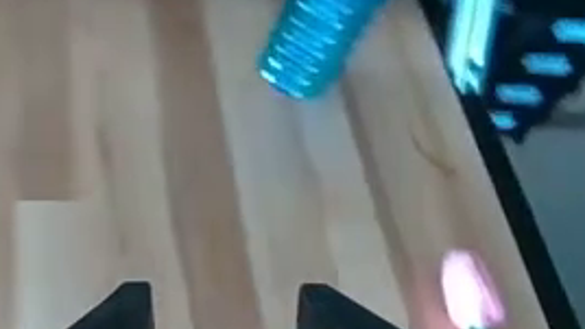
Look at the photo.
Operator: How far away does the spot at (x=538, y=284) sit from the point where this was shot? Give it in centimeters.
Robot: 47.5 cm
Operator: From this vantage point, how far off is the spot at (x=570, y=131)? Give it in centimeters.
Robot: 192.7 cm
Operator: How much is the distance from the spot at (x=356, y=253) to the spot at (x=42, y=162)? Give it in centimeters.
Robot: 19.6 cm
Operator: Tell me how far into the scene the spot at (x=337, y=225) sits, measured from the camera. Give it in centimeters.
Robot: 44.6 cm
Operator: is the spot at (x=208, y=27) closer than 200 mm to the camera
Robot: No
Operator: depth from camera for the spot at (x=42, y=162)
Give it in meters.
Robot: 0.397 m
